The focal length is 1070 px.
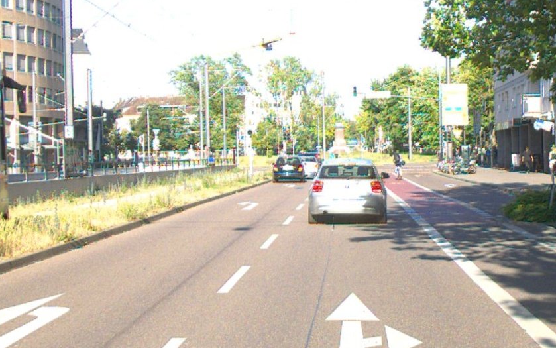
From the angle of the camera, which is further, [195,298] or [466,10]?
[466,10]

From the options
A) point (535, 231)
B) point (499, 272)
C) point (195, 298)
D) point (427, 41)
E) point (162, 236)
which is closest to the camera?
point (195, 298)

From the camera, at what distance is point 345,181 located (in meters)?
22.9

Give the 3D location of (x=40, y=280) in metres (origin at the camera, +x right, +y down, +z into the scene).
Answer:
(-2.80, 1.20, 12.98)

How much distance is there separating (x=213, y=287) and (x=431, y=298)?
2.52m

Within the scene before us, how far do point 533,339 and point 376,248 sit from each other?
8.65m

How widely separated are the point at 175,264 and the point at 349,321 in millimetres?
5604

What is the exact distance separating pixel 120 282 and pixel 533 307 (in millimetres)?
4924

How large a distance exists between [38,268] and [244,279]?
2967 millimetres

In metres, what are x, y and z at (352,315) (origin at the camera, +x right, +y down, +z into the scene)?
(0.71, 1.27, 10.09)

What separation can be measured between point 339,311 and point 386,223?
523 inches

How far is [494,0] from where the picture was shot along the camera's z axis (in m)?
24.7

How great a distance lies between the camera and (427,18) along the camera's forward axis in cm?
2533

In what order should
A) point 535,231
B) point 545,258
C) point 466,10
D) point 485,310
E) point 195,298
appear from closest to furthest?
point 485,310
point 195,298
point 545,258
point 535,231
point 466,10

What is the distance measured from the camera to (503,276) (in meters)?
13.5

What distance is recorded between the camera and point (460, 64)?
88.5 feet

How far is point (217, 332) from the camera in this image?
921 cm

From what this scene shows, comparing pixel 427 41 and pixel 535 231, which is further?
pixel 427 41

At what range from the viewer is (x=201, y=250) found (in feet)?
56.0

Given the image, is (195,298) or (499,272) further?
(499,272)

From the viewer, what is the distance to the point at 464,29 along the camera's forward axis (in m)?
24.4

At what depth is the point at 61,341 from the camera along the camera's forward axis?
8.83 metres

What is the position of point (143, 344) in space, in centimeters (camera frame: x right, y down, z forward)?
(-106, 129, 868)
